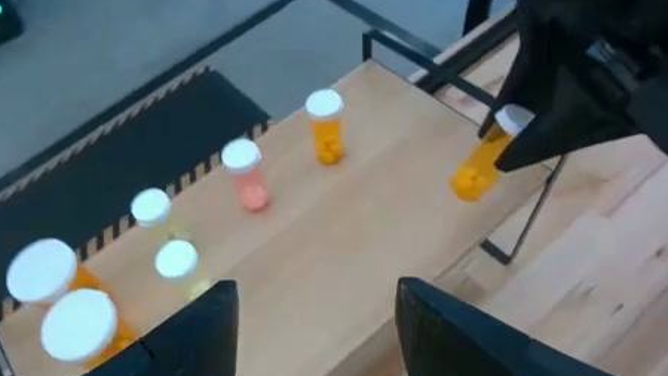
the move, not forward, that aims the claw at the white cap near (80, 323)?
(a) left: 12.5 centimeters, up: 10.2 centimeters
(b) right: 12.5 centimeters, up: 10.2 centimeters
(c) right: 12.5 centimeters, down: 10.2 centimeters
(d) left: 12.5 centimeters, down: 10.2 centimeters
(d)
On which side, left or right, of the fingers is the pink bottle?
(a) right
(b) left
(b)
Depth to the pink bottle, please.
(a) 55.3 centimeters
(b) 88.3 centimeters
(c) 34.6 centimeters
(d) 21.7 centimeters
(c)
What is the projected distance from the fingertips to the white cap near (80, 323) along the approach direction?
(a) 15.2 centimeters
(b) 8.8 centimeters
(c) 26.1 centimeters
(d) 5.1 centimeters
(a)
